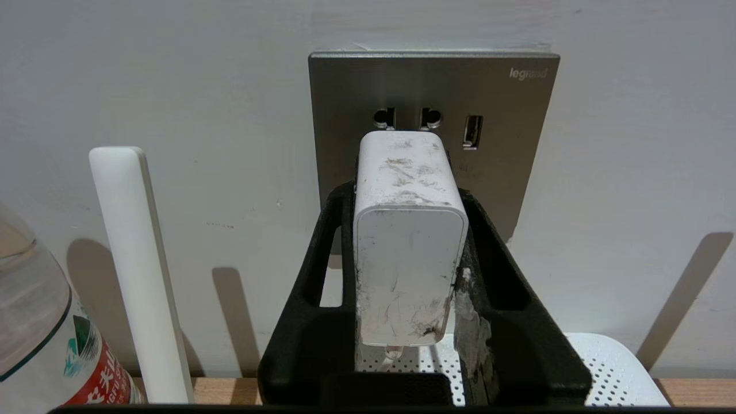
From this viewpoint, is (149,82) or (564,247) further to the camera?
(564,247)

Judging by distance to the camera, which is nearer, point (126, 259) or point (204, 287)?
point (126, 259)

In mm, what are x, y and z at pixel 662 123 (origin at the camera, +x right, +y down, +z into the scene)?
(115, -35, 145)

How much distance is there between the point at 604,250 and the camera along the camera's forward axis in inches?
7.04

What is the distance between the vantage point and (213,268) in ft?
0.614

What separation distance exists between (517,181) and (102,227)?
18.6 cm

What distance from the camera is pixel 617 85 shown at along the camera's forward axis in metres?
0.137

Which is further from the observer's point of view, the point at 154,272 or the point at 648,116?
the point at 648,116

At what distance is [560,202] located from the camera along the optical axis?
0.164 meters

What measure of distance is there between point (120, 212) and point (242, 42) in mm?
70

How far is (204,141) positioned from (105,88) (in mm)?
39

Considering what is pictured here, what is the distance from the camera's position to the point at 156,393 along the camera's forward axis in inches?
4.82

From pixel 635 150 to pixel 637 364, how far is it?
0.384 feet

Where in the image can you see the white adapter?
(409, 253)

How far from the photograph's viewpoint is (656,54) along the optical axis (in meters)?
0.132

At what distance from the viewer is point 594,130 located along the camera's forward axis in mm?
147

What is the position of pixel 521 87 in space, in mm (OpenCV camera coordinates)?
(53, -43, 129)

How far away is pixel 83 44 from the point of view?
13.1cm

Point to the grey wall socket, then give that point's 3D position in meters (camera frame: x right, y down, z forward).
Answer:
(506, 97), at (0.048, -0.040, 0.131)
